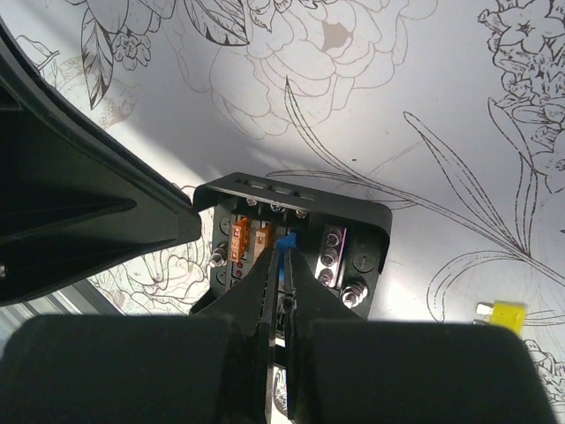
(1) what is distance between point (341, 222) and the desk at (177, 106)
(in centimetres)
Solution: 10.8
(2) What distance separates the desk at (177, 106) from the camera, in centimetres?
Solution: 18.5
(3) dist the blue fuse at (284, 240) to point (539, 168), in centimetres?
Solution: 10.9
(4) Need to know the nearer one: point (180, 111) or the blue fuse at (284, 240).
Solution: blue fuse at (284, 240)
